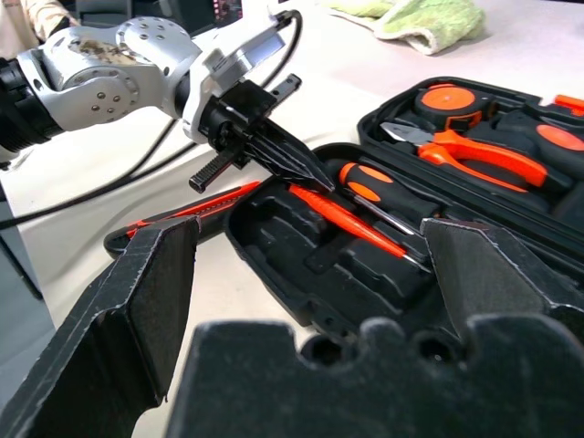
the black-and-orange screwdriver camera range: 26.0 cm
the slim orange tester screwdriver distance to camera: 25.1 cm
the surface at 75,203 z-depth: 33.9 cm
